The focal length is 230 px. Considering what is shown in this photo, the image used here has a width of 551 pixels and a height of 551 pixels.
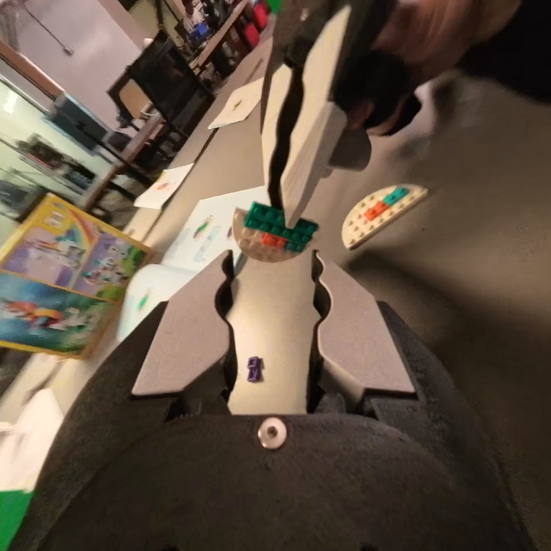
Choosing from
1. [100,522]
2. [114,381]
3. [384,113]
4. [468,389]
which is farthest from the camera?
[384,113]

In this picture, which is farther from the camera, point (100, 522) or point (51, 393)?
point (51, 393)

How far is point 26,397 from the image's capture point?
0.401m

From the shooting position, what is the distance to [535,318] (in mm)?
103

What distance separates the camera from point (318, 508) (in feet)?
0.133

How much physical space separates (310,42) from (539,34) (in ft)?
0.472

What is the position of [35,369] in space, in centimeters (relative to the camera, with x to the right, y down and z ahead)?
(-46.4, 18.1, 44.6)

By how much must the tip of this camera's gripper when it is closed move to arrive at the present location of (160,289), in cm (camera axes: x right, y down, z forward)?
(-13.4, 3.2, 11.6)

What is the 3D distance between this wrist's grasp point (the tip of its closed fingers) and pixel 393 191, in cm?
10.0

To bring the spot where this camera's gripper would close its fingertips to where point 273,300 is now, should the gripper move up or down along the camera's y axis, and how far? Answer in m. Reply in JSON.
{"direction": "down", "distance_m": 0.036}

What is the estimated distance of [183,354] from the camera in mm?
71

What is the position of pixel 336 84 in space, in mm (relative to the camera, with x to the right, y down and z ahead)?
(28, -88, 106)

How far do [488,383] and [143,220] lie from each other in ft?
1.956

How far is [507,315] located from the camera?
0.109 metres

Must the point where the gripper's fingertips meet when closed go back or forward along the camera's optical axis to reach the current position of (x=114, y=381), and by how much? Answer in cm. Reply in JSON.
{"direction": "back", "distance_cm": 8.9}

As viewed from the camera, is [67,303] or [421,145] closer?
[421,145]

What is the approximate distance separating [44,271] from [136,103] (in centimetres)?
265.0

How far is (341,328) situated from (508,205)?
132mm

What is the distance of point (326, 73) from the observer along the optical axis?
11.2 centimetres

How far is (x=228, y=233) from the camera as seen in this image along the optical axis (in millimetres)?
282

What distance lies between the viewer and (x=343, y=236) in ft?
0.596

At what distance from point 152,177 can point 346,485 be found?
488.1 centimetres

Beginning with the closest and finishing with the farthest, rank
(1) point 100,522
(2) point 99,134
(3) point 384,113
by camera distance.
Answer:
(1) point 100,522 < (3) point 384,113 < (2) point 99,134

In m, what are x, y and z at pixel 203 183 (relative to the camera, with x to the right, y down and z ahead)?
(-0.130, -0.166, 0.418)

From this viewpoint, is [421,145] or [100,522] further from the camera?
[421,145]

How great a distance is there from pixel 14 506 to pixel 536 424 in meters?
0.307

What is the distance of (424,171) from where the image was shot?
0.171 meters
